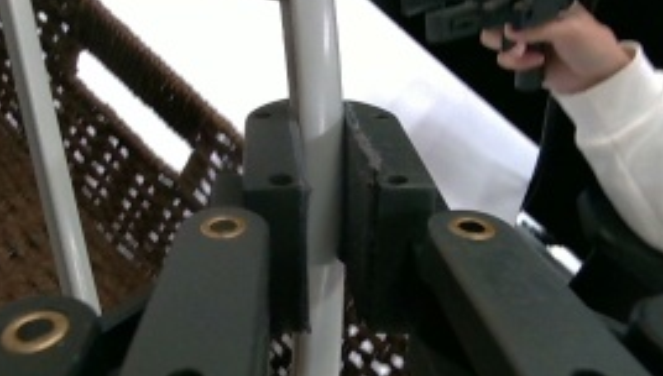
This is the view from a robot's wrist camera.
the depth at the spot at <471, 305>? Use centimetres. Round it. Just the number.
7
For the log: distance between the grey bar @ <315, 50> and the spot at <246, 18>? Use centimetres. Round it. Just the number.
47
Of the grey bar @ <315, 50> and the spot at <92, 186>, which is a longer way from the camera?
spot at <92, 186>
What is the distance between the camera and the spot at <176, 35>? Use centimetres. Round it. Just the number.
46
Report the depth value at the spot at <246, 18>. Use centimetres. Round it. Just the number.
55
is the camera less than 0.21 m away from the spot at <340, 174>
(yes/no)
yes
